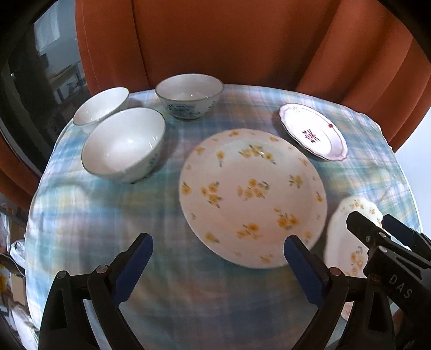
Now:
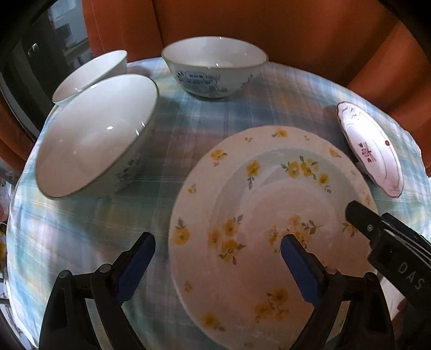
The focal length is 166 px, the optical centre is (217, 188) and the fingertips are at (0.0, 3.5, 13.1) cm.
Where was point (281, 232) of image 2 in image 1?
[245, 190]
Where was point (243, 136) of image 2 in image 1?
[211, 138]
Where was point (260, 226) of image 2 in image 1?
[231, 186]
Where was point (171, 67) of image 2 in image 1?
[162, 101]
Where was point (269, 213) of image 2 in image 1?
[235, 179]
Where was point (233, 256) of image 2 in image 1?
[216, 203]
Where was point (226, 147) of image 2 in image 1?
[203, 145]
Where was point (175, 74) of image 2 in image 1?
[166, 106]
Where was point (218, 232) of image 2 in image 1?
[205, 189]
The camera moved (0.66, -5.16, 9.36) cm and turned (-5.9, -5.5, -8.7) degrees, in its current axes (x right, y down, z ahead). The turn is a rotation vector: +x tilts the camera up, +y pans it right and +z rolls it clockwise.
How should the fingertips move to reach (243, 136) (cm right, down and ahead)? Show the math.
Same point in image 1: (211, 138)
Lens distortion: small
Without the rotation = (211, 138) rotated by (5.9, 5.5, 8.7) degrees = (236, 119)
Parallax in y = 119 - 136 = -17 px
Pixels from centre = 119 - 188 = -69 px
Depth = (focal length × move down - pixels from centre × move ahead) / parallax = (166 × (-5.16) - (-69) × 9.36) / (-17) = (-856.56 - (-645.84)) / (-17) = -210.72 / (-17) = 12.4 cm
Right of the camera = (x - centre x) × depth / focal length = (243 - 217) × 12.4 / 166 = 1.9 cm
Down from the camera = (y - centre y) × depth / focal length = (136 - 188) × 12.4 / 166 = -3.9 cm
Offset = (right, down, depth) - fingertips = (1.9, -3.9, 12.4) - (0.0, 3.5, 13.1) = (1.9, -7.4, -0.7) cm
Between the fingers? no
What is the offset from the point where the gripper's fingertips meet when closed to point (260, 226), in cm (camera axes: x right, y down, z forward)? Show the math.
Same point in image 1: (231, 186)
Lens distortion: small
Without the rotation = (231, 186) rotated by (5.9, 5.5, 8.7) degrees = (249, 172)
Parallax in y = 172 - 226 = -54 px
Pixels from centre = 172 - 188 = -16 px
Depth = (focal length × move down - pixels from centre × move ahead) / parallax = (166 × (-5.16) - (-16) × 9.36) / (-54) = (-856.56 - (-149.76)) / (-54) = -706.8 / (-54) = 13.1 cm
Right of the camera ≈ 3.6 cm
Down from the camera ≈ 3.1 cm
Offset = (right, down, depth) - fingertips = (3.6, 3.1, 13.1) - (0.0, 3.5, 13.1) = (3.6, -0.4, 0.0) cm
Between the fingers? maybe
